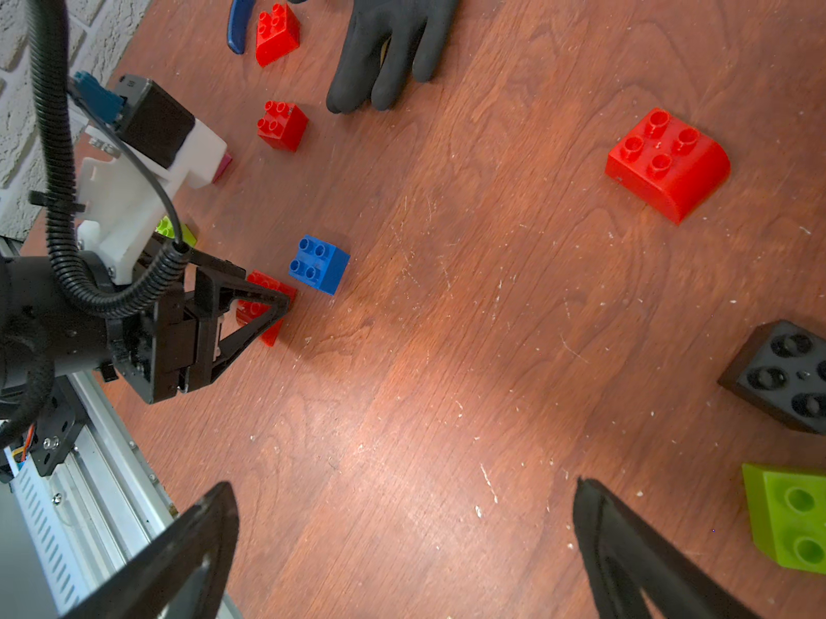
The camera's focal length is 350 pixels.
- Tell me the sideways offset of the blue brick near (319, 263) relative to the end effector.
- 6.6 cm to the left.
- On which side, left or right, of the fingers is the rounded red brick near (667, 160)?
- Right, as far as I can tell.
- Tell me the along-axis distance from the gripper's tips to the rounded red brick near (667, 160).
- Something like 12.3 cm.
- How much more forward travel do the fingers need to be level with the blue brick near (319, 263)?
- Estimated 17.1 cm.
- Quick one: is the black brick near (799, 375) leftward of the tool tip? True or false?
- False.
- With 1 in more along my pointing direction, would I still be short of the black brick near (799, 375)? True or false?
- True.
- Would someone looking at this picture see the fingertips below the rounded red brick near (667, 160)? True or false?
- True.
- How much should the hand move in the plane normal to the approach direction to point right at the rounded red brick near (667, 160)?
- Move 12.8 cm to the right and 7.0 cm up.
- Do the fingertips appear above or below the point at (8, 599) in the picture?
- In the picture, the fingertips are above the point at (8, 599).
